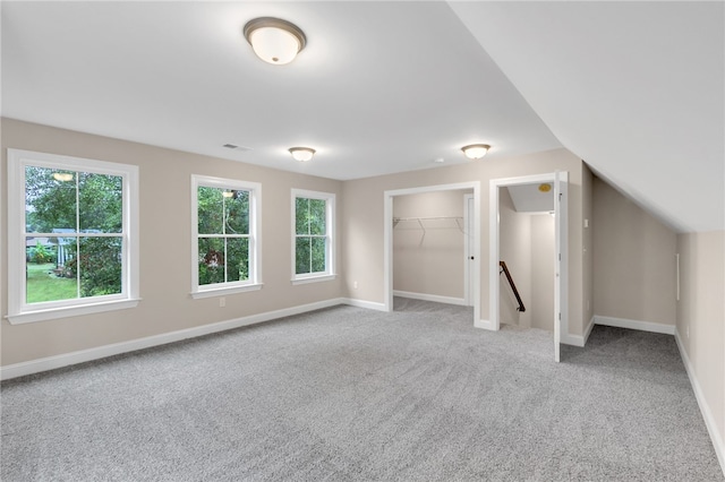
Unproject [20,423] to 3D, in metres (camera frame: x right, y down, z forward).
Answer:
(-2.43, 1.30, 2.43)

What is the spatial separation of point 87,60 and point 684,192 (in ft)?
12.1

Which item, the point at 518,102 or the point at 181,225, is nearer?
the point at 518,102

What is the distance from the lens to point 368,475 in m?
1.89

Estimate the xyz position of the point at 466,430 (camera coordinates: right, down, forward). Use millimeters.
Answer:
(704, 1289, 2320)

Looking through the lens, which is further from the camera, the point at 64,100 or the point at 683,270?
the point at 683,270

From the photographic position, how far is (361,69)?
7.49 feet

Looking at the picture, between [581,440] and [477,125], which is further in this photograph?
[477,125]

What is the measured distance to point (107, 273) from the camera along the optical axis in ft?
12.7

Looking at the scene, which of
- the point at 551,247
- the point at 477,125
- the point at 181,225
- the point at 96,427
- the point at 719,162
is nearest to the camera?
the point at 719,162

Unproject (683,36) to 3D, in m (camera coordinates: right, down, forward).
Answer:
(0.70, -0.45, 0.75)

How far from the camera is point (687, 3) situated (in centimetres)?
66

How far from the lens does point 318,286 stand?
6.22m

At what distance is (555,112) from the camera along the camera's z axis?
2193 mm

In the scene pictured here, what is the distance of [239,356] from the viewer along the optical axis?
12.3 feet

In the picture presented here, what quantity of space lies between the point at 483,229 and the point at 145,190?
4.39 m

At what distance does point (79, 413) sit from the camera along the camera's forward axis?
8.41 feet

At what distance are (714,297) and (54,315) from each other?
5.62 m

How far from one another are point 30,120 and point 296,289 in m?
3.83

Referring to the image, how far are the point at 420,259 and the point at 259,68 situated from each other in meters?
5.67

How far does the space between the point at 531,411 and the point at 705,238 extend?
1.88 metres

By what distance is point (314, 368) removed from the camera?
343 centimetres

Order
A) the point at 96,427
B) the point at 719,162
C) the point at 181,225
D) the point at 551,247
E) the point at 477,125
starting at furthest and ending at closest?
the point at 551,247 → the point at 181,225 → the point at 477,125 → the point at 96,427 → the point at 719,162
